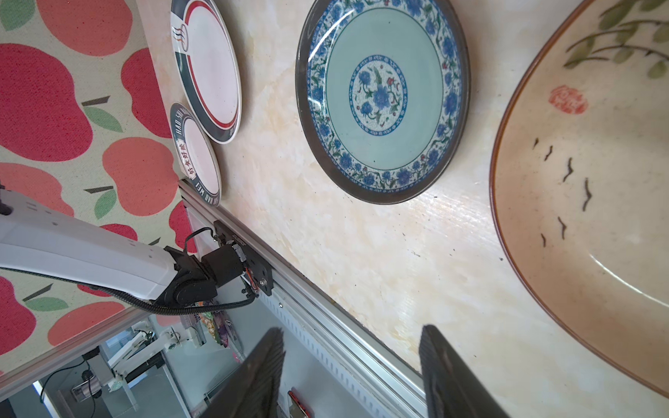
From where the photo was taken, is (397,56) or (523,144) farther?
(397,56)

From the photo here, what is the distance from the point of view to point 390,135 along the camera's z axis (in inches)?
7.54

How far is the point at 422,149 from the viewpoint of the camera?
0.577 ft

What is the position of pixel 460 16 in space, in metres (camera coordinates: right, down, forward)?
(0.072, -0.103, 0.135)

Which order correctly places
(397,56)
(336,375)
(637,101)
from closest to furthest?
1. (637,101)
2. (397,56)
3. (336,375)

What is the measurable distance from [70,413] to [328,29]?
42.82 inches

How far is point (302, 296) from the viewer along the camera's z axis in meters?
0.414

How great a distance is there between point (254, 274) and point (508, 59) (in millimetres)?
481

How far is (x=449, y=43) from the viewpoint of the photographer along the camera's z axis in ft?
0.442

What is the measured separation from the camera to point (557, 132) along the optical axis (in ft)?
0.380

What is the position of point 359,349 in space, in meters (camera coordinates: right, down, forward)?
(0.034, 0.172, 0.345)

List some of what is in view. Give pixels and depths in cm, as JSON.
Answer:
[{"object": "cream plate", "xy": [615, 193], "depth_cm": 11.3}]

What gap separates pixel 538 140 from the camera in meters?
0.119

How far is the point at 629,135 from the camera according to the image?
0.338 ft

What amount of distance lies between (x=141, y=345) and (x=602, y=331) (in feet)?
4.889

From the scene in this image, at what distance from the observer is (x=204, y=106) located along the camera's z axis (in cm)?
39.7

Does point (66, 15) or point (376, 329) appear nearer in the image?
point (376, 329)

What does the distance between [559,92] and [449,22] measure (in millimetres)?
64
